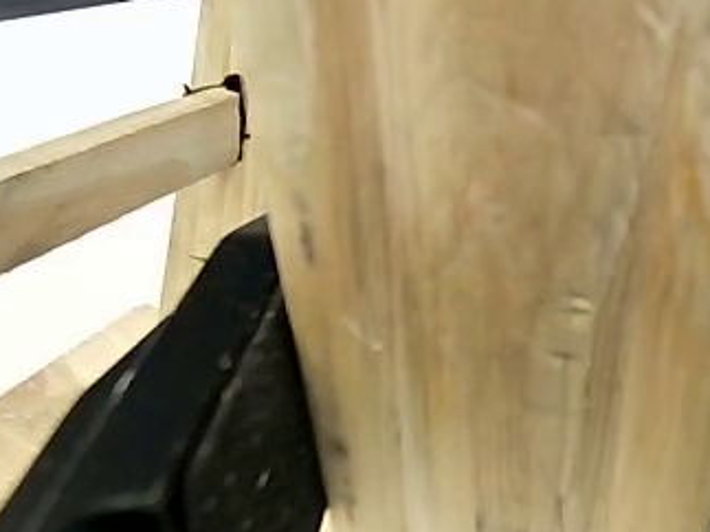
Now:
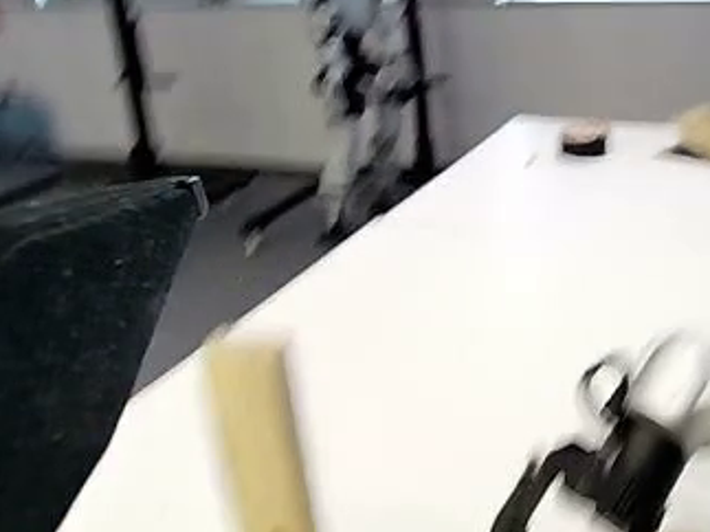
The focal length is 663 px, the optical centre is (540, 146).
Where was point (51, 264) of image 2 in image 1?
on the gripper
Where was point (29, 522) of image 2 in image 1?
on the gripper
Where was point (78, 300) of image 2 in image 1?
on the gripper
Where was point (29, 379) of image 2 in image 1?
on the gripper
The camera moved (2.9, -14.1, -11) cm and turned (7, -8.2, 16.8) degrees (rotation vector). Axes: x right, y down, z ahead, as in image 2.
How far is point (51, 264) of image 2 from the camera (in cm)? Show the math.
In image 1: it moves with the camera, so can't triangulate
Estimated depth ≈ 6.7 cm
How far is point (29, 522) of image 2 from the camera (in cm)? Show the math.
In image 1: it moves with the camera, so can't triangulate
Estimated depth ≈ 6.4 cm
